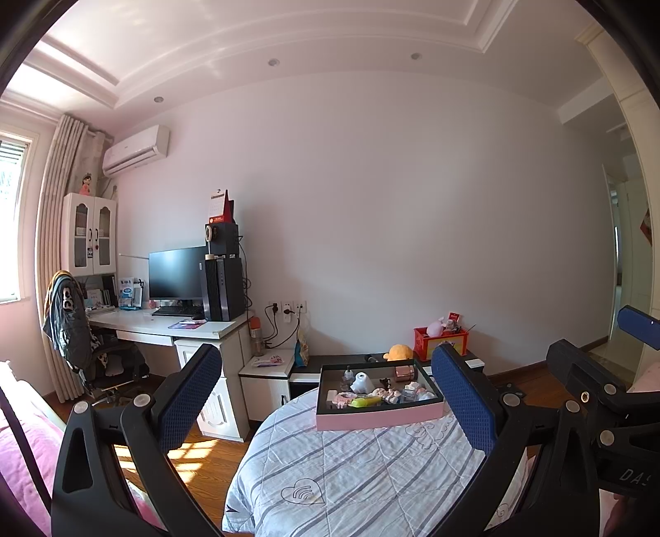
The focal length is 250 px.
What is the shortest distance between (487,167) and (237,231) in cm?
189.2

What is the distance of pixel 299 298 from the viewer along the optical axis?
1662mm

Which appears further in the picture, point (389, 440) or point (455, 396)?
point (389, 440)

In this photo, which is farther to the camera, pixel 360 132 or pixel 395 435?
pixel 360 132

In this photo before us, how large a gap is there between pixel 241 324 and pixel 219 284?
0.956ft

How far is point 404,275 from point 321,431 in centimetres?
131.1

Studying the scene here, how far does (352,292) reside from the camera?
1639 millimetres

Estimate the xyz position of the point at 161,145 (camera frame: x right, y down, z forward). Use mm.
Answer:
(-1378, -1071, 1630)

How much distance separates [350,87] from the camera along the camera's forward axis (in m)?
1.584

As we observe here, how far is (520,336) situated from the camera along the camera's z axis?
1566 millimetres

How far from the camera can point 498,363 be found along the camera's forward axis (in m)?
1.590

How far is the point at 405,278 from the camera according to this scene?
1.615 meters

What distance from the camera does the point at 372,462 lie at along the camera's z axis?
35.1 centimetres

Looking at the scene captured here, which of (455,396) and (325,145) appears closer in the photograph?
(455,396)

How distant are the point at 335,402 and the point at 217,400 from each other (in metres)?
1.016

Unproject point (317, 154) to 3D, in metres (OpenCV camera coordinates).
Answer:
(-0.048, -0.812, 1.627)

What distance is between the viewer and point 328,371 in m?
0.687
